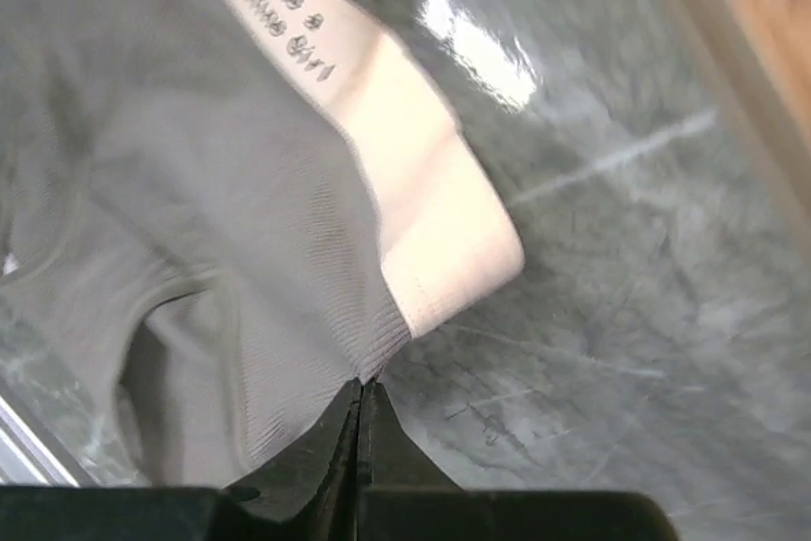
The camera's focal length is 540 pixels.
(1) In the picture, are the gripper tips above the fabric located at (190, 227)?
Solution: no
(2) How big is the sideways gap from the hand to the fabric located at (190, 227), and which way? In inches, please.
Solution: left 3.2 inches
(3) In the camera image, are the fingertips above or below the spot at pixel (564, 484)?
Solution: above
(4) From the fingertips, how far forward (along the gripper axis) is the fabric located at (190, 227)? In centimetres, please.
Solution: 10.8 centimetres
